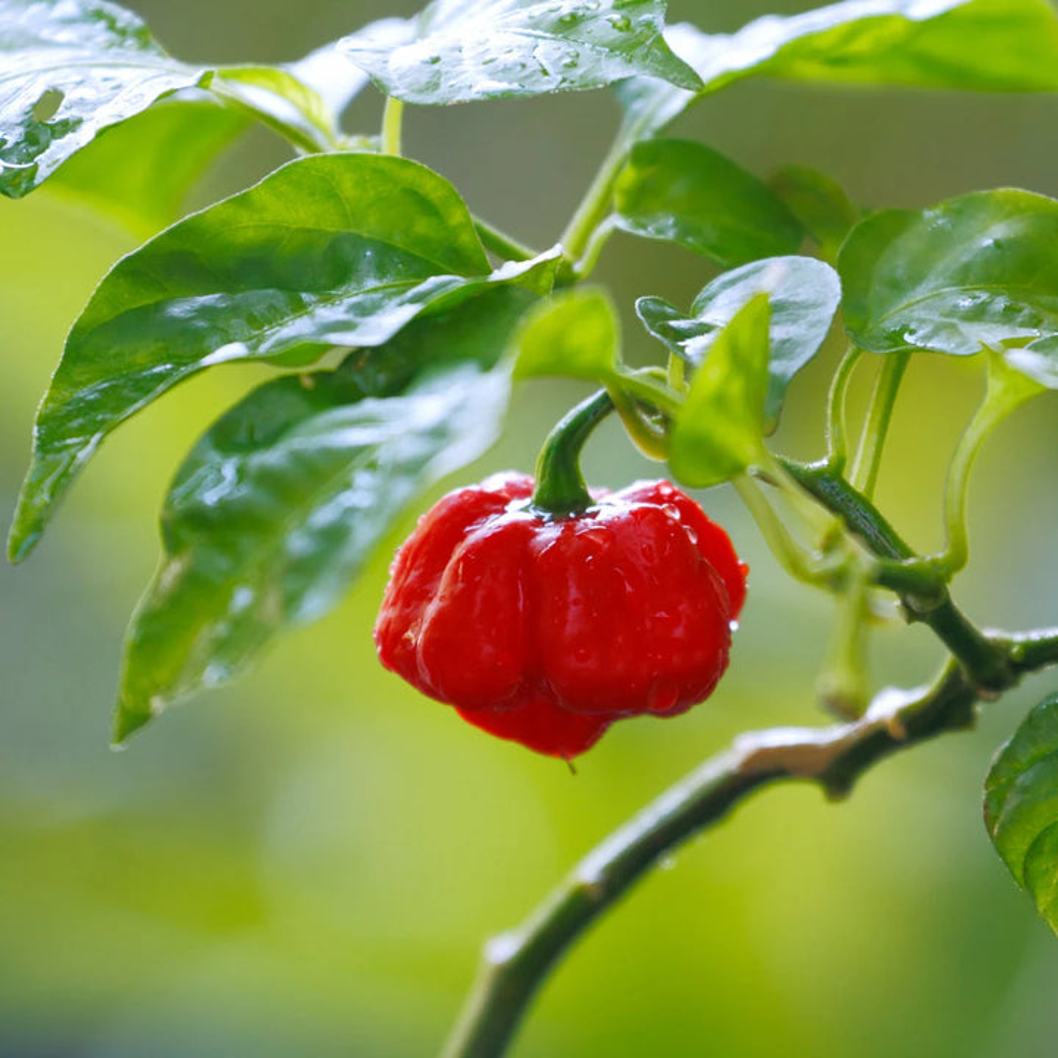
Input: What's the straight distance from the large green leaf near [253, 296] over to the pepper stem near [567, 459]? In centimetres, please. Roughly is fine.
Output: 5cm.
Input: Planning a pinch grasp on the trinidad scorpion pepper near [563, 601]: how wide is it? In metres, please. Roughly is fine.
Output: 0.04m.
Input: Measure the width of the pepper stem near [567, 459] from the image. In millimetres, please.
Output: 5mm.
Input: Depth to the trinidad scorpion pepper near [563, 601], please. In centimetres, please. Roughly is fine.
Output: 25cm.
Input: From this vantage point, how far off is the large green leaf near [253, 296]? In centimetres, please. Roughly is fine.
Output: 22cm.
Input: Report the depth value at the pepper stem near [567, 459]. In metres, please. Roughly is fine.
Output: 0.25m.
